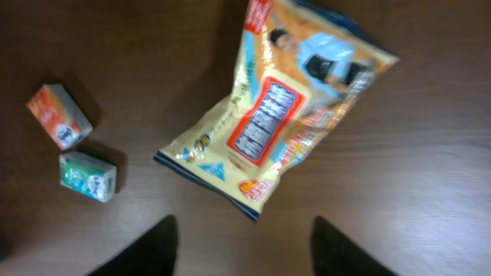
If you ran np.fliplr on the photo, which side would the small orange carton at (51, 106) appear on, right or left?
Right
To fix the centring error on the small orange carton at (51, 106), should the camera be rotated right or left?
Left
